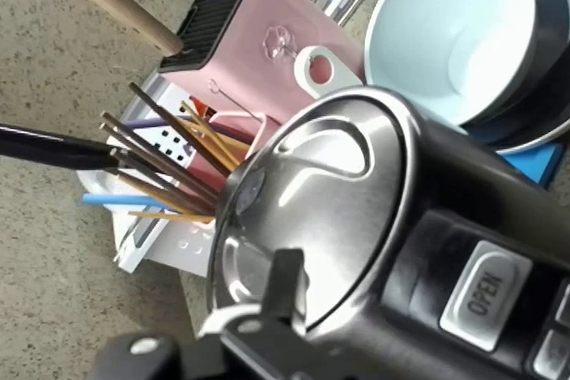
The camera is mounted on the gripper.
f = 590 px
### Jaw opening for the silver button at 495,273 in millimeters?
Around 17 mm

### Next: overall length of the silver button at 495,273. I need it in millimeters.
Around 29 mm

